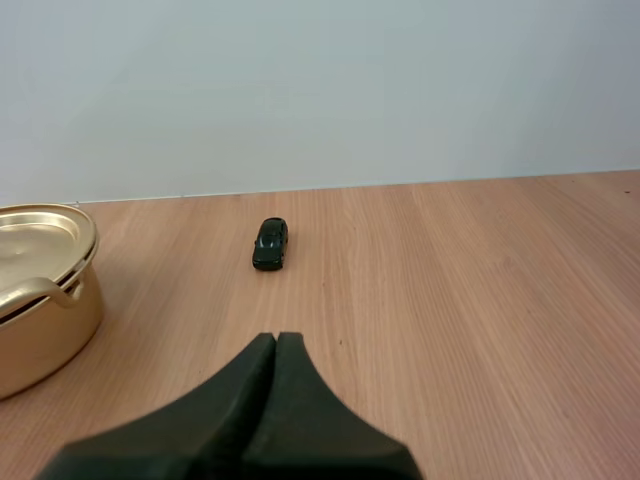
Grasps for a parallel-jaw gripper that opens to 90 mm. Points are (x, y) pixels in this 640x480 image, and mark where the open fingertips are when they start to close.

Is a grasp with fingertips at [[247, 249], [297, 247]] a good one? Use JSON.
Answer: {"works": true}

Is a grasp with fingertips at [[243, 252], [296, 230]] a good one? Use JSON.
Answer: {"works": true}

